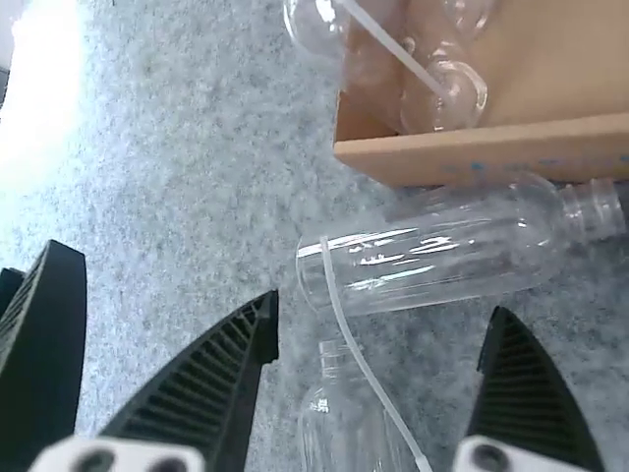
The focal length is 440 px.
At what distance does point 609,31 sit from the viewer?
17.7cm

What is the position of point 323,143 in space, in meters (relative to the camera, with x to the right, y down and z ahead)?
(0.000, -0.054, 0.253)

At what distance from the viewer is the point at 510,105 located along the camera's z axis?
19.5 cm

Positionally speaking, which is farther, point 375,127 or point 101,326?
point 101,326

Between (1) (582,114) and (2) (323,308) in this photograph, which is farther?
(2) (323,308)

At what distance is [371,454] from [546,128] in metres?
0.153

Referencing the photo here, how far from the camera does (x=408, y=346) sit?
19.7 cm

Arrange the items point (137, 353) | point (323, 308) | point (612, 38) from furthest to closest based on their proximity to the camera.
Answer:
1. point (137, 353)
2. point (323, 308)
3. point (612, 38)

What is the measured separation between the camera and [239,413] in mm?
95

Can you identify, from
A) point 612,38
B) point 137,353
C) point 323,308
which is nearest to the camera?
point 612,38

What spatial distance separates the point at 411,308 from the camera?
200 mm

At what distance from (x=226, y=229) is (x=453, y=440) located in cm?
17.9

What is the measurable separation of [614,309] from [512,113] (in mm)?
90

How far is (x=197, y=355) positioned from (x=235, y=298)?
17.0 centimetres

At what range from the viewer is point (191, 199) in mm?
313

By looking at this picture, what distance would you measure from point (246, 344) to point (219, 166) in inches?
8.40

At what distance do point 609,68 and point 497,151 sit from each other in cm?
7.1

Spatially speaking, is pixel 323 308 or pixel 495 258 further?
pixel 323 308

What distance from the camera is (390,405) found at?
0.197 m

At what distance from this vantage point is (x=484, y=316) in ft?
0.592

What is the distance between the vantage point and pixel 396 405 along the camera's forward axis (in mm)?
197

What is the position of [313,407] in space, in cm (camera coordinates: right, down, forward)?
(-0.5, 8.6, 22.5)

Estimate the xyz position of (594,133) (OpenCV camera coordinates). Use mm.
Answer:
(76, -29, 125)
